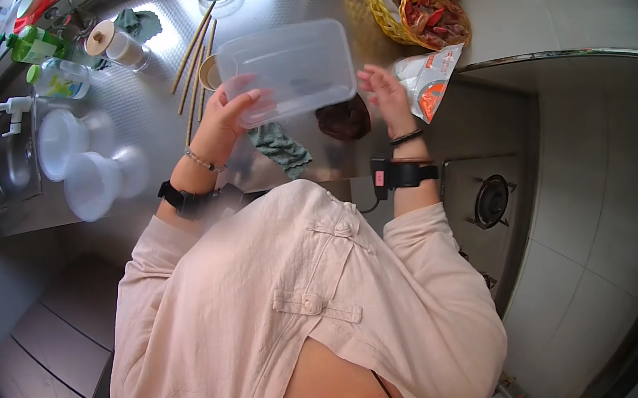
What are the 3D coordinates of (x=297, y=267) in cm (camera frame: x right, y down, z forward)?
(-1.8, 5.8, 20.4)

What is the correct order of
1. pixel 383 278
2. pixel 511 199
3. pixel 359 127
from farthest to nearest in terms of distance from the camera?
pixel 511 199 > pixel 359 127 > pixel 383 278

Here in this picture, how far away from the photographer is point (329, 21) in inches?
10.11

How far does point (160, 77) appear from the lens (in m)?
0.40

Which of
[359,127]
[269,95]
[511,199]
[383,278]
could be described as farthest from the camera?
[511,199]

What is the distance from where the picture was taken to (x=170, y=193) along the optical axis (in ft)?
0.89

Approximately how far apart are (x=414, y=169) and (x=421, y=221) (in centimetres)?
8.0

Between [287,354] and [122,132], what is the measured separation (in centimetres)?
54.8

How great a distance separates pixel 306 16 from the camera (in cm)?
63.6

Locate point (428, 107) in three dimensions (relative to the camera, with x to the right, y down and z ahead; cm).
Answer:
(20.5, -17.0, 40.6)

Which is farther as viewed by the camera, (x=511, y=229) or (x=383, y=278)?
(x=511, y=229)

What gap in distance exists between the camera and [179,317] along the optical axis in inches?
6.24

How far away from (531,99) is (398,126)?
2.279ft

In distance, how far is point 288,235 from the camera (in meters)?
0.25

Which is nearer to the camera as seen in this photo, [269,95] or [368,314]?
[368,314]

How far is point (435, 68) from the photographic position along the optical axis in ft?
1.27

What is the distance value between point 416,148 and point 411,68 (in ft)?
0.72

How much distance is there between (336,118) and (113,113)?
51.2cm

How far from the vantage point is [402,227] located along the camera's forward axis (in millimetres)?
372

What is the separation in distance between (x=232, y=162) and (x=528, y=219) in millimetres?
1050

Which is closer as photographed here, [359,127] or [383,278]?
[383,278]

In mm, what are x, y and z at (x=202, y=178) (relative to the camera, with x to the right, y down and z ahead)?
(-144, -25, 281)

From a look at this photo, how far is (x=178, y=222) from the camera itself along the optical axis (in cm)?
27.3
